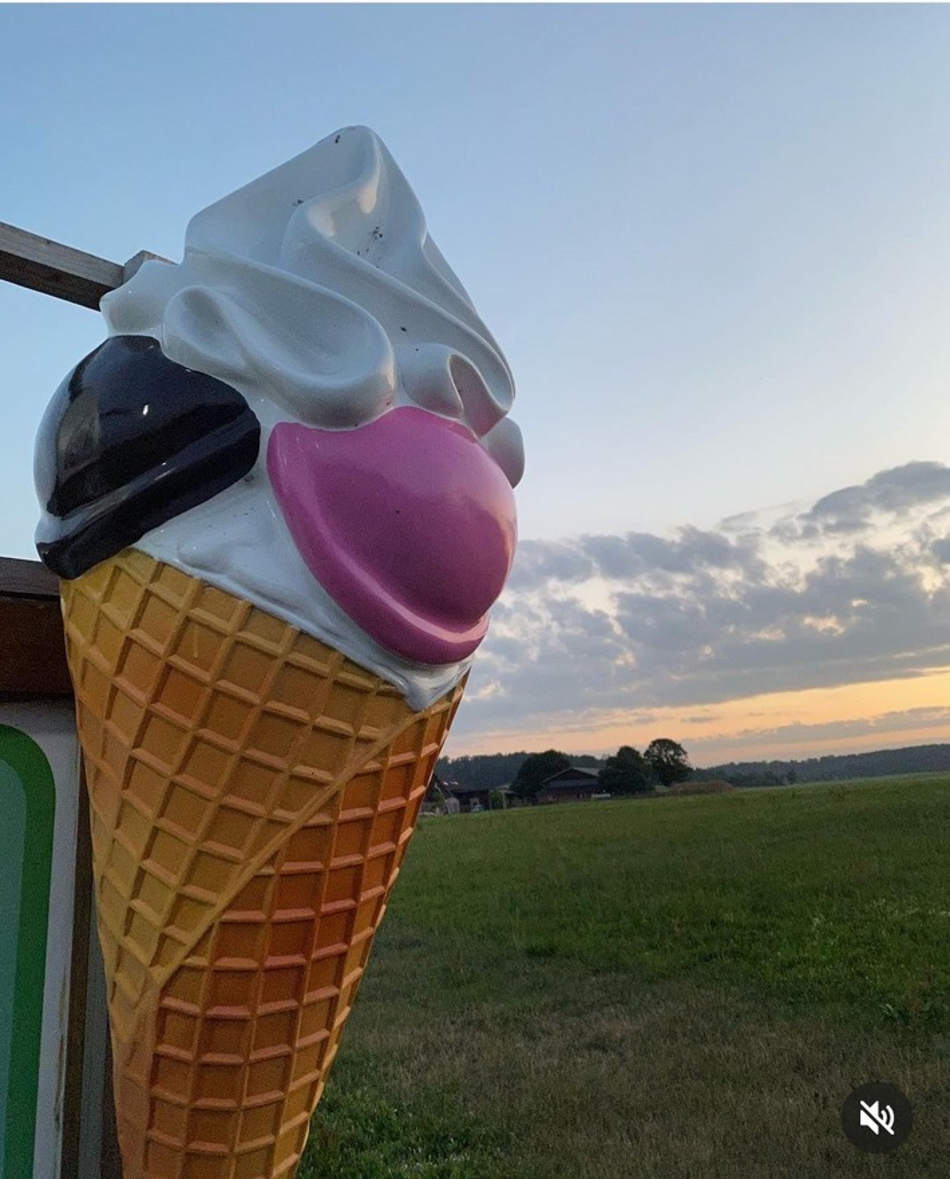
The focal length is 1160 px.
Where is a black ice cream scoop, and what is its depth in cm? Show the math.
Location: (134, 451)
Edges: (38, 539), (214, 379)
Size in pixels = sqrt((214 - 38)^2 + (539 - 379)^2) = 238 px
Physical size ≈ 26.2 cm
Distance from the camera = focal length * physical size / size in pixels = 1160 * 26.2 / 238 = 127.7 cm
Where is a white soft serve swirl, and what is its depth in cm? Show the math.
Location: (315, 356)
Edges: (315, 633), (319, 143)
Size in pixels = sqrt((319 - 315)^2 + (633 - 143)^2) = 490 px
Physical size ≈ 57.1 cm
Distance from the camera = focal length * physical size / size in pixels = 1160 * 57.1 / 490 = 135.2 cm
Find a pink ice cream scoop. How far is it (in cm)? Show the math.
Location: (399, 527)
Edges: (295, 423), (487, 626)
Size in pixels = sqrt((487 - 295)^2 + (626 - 423)^2) = 279 px
Physical size ≈ 30.8 cm
Distance from the camera = focal length * physical size / size in pixels = 1160 * 30.8 / 279 = 128.1 cm
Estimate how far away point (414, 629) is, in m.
1.258
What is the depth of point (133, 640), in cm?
126.8
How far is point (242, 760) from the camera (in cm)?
122.9
